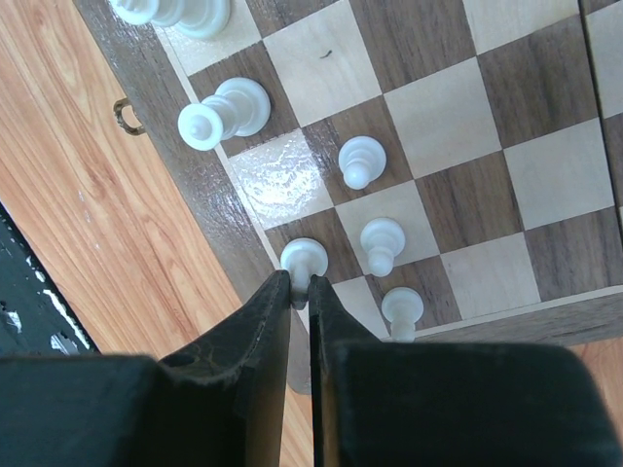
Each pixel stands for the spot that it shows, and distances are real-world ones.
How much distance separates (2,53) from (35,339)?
162 mm

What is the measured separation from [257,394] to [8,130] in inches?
7.60

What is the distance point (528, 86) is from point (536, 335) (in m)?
0.094

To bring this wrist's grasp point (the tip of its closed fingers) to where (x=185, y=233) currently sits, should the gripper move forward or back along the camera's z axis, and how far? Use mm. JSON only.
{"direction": "forward", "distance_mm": 50}

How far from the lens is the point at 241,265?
0.172 meters

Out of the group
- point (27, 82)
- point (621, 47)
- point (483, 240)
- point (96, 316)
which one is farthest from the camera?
point (96, 316)

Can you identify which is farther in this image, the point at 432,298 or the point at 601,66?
the point at 432,298

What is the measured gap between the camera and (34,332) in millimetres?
249

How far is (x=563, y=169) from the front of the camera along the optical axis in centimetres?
13.3

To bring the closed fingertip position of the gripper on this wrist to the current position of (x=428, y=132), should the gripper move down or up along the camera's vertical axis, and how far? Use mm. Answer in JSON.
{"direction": "up", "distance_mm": 50}

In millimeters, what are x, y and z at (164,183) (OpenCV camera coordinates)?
(-67, -23, 191)

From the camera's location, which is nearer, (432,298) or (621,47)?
(621,47)

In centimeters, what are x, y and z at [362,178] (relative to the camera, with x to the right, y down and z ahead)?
(1.6, -1.7, 13.0)

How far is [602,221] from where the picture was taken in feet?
0.451

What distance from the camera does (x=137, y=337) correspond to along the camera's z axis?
23.5 cm

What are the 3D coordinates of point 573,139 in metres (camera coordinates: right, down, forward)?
(0.082, -0.029, 0.129)

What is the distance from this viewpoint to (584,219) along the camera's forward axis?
138 mm

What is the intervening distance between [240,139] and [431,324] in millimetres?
103

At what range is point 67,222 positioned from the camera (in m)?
0.210

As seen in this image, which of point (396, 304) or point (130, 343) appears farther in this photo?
point (130, 343)

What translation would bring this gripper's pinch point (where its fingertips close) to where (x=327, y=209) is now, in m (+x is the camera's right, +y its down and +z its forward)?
(0.010, -0.026, 0.005)

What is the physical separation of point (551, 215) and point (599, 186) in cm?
1.6

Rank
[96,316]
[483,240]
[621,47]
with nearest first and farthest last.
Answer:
[621,47] < [483,240] < [96,316]

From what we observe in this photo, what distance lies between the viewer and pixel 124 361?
0.111ft

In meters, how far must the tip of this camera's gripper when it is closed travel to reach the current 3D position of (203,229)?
0.047

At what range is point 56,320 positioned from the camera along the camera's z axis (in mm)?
242

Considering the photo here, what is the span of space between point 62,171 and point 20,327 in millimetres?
114
